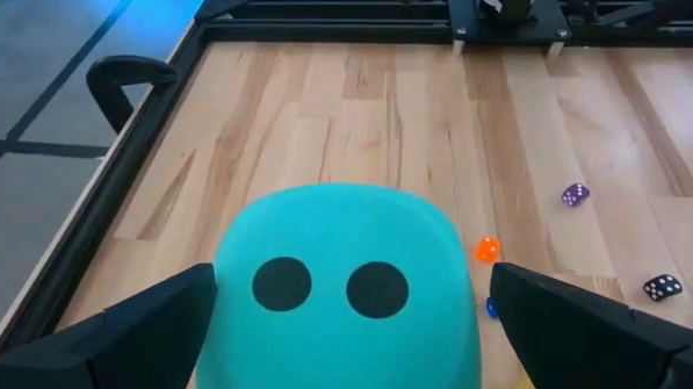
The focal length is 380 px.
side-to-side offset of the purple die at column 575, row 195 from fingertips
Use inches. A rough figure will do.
right: 8
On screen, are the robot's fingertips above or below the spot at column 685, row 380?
above
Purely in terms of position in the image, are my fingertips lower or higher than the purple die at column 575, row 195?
lower
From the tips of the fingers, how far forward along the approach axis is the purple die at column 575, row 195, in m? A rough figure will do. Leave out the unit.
0.19
